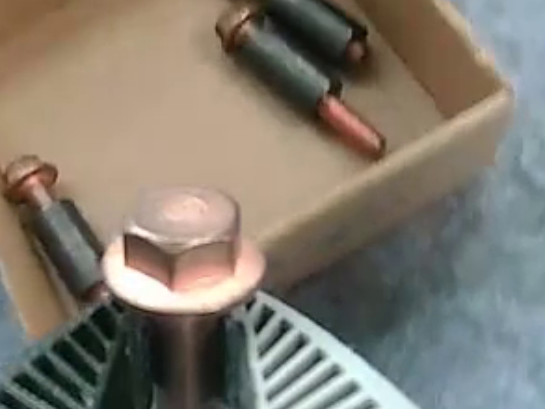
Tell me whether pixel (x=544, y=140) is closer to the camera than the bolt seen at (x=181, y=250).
No
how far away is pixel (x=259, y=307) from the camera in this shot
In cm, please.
11.6 centimetres
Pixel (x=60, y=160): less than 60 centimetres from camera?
Yes
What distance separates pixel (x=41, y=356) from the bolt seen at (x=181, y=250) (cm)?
2.4 centimetres
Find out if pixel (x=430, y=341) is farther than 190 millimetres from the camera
Yes
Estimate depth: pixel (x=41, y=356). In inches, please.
4.3 inches
